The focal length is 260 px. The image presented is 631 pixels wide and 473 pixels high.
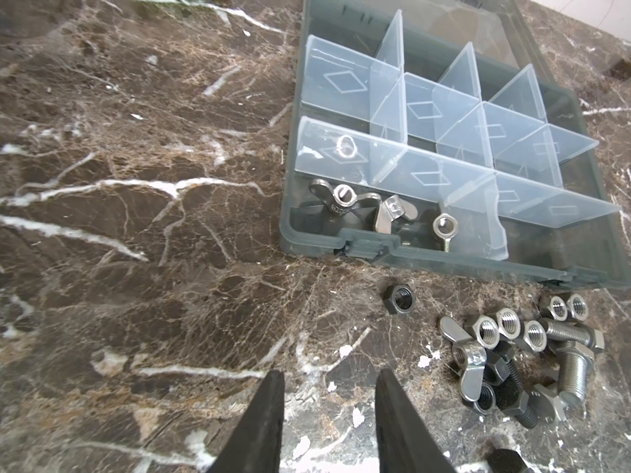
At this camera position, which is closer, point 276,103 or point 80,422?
point 80,422

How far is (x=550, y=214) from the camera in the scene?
241 millimetres

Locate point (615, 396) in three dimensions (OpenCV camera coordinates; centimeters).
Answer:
(28.0, 14.0, 23.3)

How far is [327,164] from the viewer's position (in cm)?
19.7

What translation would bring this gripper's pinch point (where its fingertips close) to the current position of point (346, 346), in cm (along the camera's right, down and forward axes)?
(1.8, 2.2, 9.2)

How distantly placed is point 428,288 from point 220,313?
6.29 inches

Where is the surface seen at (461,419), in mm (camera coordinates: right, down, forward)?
(108, 127, 192)

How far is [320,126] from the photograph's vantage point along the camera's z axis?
0.526 feet

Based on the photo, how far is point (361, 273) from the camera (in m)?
0.205

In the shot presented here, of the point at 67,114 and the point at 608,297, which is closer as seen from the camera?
the point at 67,114

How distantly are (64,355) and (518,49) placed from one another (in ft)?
1.779

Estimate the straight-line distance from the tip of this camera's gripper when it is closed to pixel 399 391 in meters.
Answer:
0.027

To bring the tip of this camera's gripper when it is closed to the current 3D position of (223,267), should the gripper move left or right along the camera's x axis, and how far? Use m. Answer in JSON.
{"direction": "left", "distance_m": 0.065}

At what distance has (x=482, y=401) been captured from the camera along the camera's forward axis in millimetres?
192

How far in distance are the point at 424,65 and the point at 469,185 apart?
0.129 metres

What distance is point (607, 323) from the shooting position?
25.7cm

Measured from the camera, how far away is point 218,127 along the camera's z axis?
0.209 meters

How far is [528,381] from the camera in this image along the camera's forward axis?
21.5cm

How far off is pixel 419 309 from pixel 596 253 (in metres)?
0.184

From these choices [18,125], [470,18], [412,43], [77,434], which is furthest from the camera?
[470,18]

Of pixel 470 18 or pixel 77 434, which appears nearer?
pixel 77 434

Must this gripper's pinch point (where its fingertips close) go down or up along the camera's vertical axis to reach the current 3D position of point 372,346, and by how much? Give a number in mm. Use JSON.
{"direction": "down", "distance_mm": 24}

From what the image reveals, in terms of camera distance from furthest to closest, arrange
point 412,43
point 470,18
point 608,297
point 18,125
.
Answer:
point 470,18
point 608,297
point 412,43
point 18,125

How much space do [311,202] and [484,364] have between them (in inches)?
6.79

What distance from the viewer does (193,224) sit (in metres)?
0.184

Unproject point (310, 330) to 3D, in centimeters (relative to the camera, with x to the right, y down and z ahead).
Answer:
(-0.3, 6.0, 18.4)

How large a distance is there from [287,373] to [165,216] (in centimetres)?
12.5
